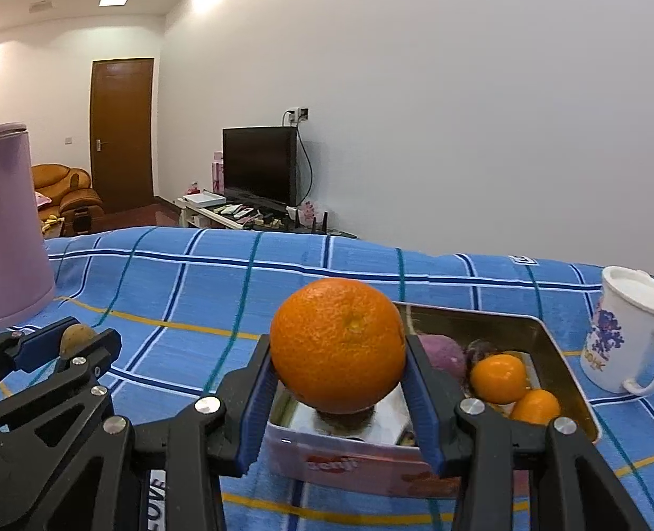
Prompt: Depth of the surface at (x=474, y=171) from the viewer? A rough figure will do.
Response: About 116 centimeters.

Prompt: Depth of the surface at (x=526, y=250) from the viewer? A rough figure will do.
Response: About 108 centimeters.

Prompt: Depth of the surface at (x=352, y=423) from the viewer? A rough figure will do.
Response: About 19 centimeters.

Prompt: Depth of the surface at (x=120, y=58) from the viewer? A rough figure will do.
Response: About 301 centimeters.

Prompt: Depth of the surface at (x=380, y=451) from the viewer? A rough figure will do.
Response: About 14 centimeters.

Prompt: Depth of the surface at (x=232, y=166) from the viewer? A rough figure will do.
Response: About 213 centimeters.

